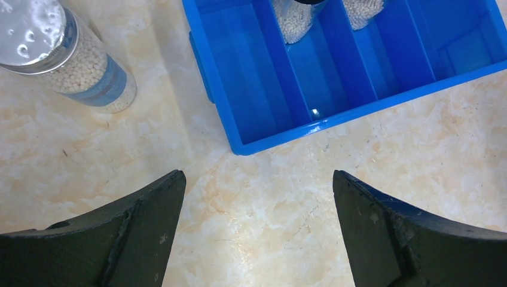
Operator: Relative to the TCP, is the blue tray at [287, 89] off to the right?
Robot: yes
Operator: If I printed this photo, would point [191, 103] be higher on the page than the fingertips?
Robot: yes
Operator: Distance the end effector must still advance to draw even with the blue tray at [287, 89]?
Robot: approximately 17.0 cm
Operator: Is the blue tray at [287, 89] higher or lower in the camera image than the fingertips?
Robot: higher
